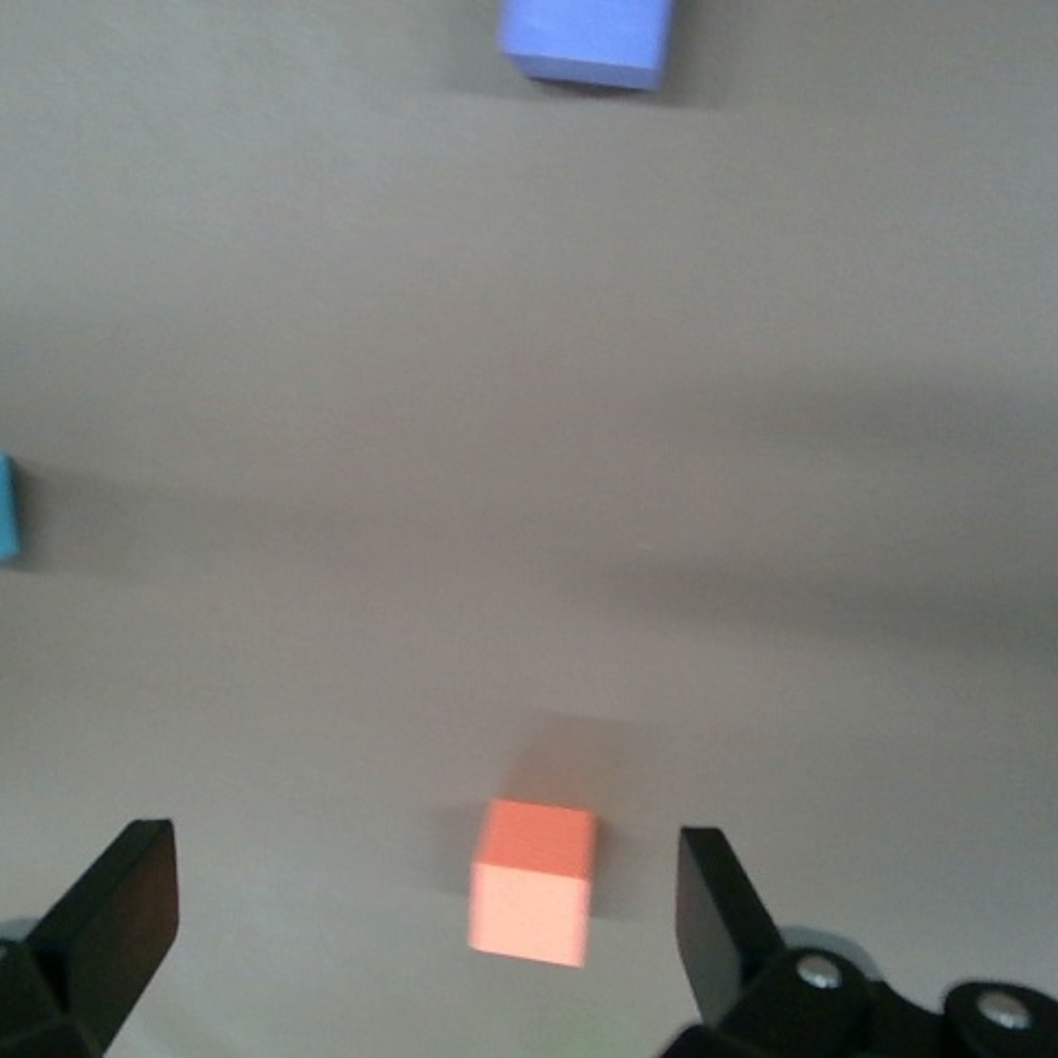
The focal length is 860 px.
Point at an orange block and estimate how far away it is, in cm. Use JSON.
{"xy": [532, 876], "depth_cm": 46.8}
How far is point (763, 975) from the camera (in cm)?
10.6
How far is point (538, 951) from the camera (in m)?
0.48
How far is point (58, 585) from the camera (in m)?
0.52
